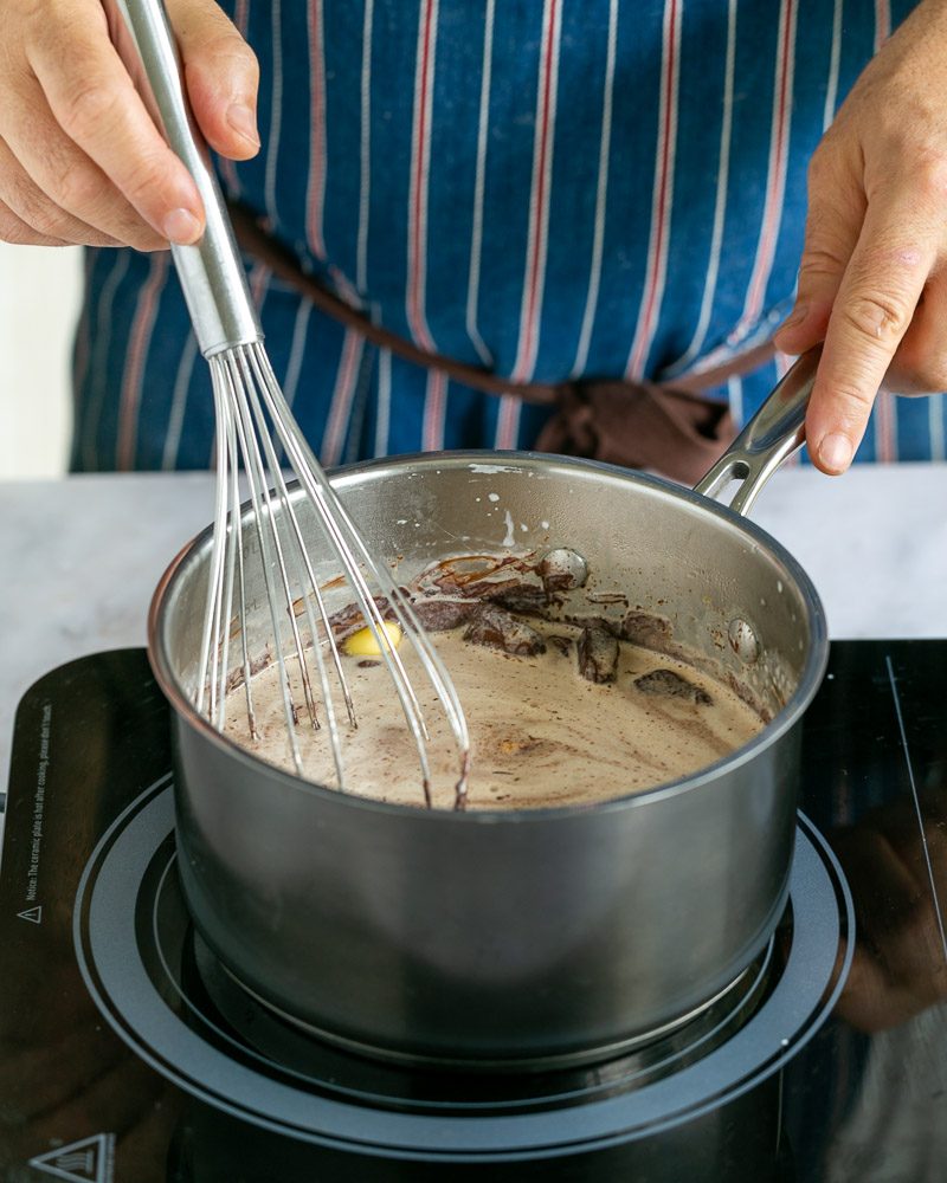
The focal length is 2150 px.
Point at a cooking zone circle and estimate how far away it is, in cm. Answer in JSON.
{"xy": [429, 1100], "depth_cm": 54.0}
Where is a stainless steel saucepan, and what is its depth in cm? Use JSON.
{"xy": [516, 876], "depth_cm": 49.9}
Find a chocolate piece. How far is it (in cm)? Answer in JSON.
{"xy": [503, 632], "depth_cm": 68.0}
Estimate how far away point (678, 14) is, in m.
0.752
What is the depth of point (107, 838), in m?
0.613
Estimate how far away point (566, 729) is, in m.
0.645
